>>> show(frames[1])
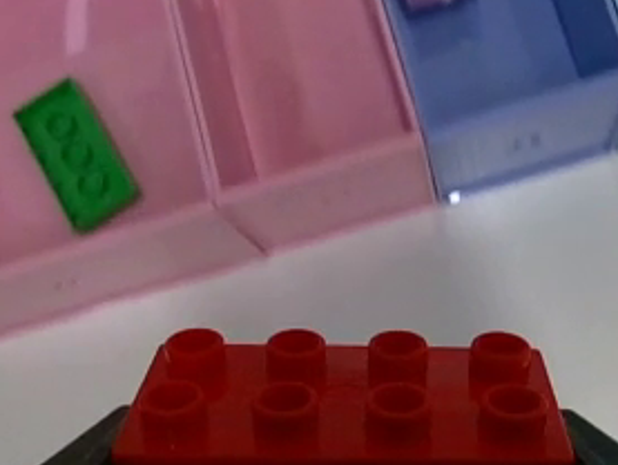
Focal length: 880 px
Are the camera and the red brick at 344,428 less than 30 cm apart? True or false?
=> true
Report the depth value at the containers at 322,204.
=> That's 33.1 cm.
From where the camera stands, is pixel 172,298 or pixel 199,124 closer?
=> Going with pixel 199,124.
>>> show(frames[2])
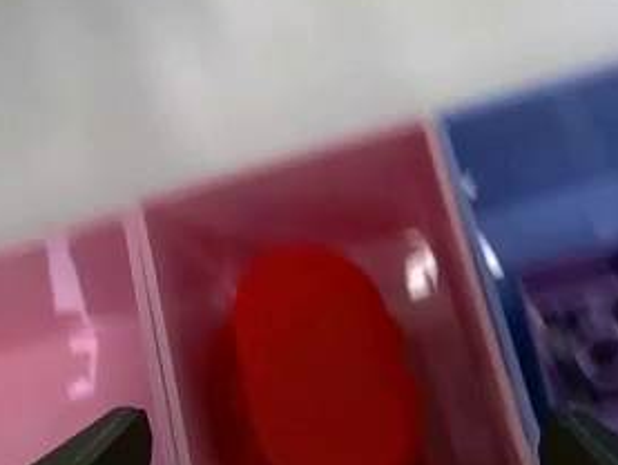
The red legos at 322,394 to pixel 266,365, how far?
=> Approximately 1.5 cm.
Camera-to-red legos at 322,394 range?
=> 19.7 cm or so.
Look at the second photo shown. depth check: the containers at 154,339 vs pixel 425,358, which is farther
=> That's pixel 425,358.
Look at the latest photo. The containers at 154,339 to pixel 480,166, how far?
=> approx 9.2 cm
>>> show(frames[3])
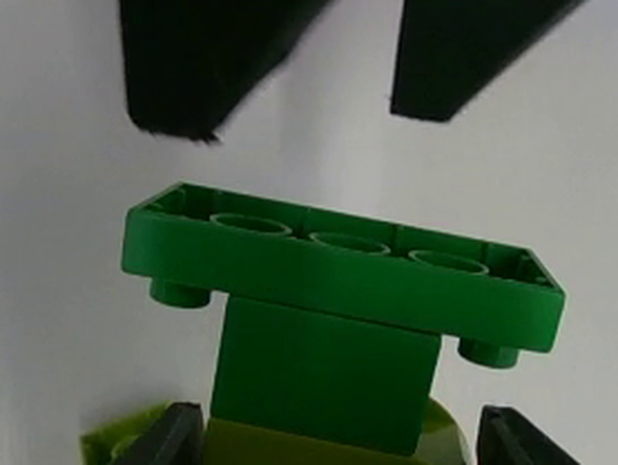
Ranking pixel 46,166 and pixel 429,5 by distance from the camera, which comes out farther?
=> Pixel 46,166, I'd say.
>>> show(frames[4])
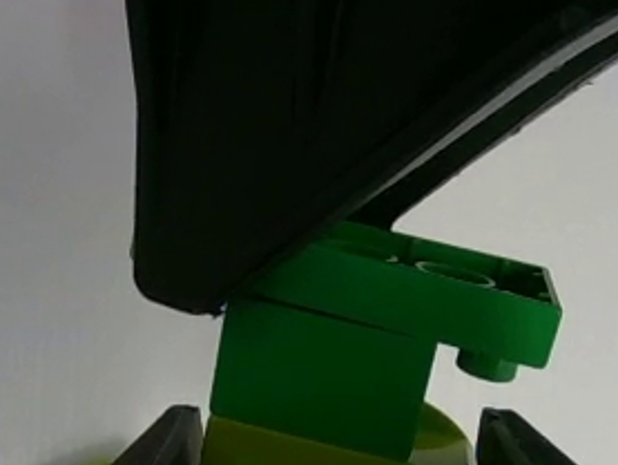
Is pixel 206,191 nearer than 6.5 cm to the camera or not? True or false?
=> false
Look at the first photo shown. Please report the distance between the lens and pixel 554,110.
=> It's roughly 29.6 cm from the lens.
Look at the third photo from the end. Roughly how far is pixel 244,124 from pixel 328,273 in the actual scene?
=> About 10.1 cm, straight-line.
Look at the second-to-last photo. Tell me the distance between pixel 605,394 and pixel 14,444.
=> The distance is about 21.6 cm.
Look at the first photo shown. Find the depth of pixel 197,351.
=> About 13.9 cm.
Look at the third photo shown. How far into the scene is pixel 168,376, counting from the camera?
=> Depth: 30.6 cm.
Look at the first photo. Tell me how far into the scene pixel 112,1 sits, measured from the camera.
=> Maybe 41.8 cm.
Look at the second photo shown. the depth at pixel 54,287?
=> The depth is 23.1 cm.
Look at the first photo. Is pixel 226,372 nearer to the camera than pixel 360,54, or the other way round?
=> That's pixel 226,372.
